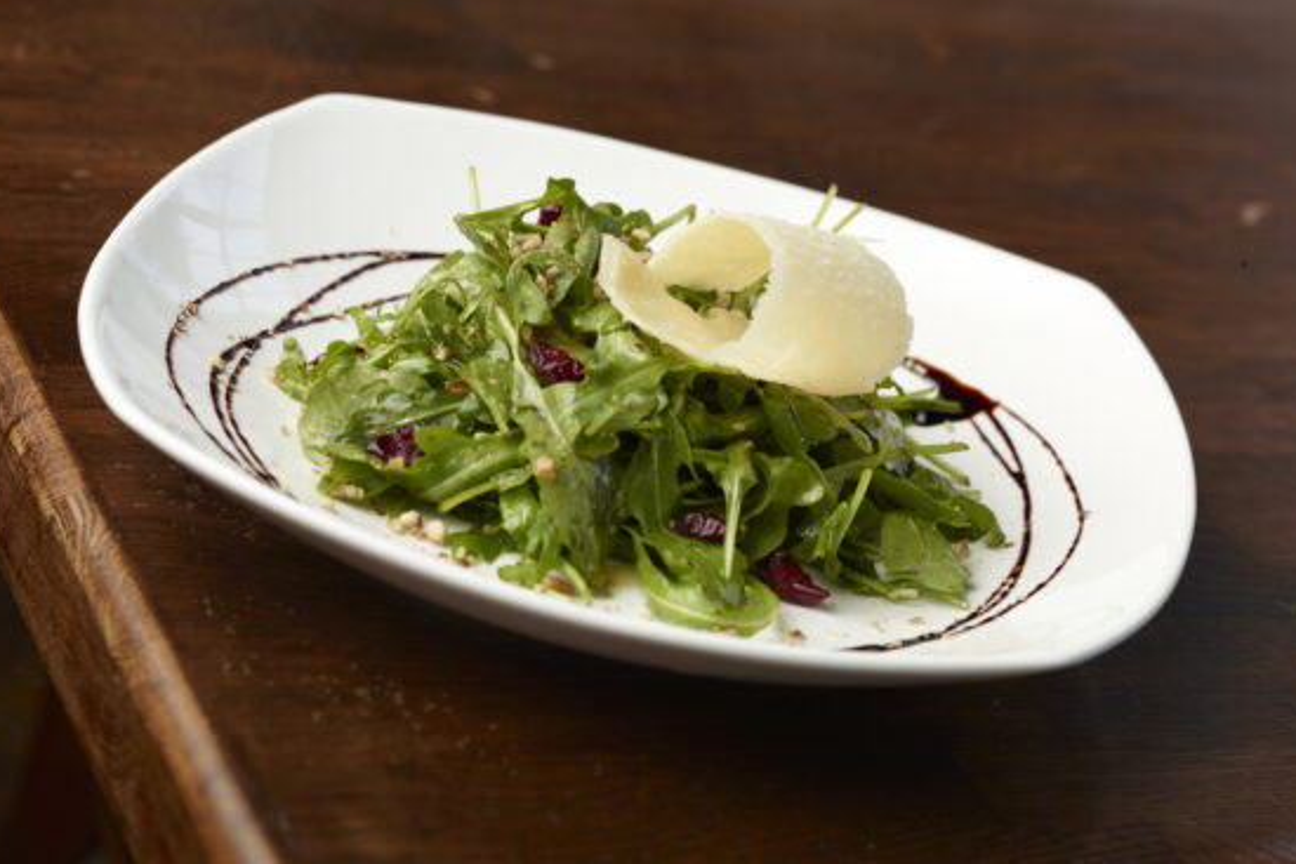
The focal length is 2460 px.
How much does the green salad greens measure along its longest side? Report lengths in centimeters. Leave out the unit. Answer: 16.9
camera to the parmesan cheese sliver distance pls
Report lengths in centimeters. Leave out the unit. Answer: 54.8
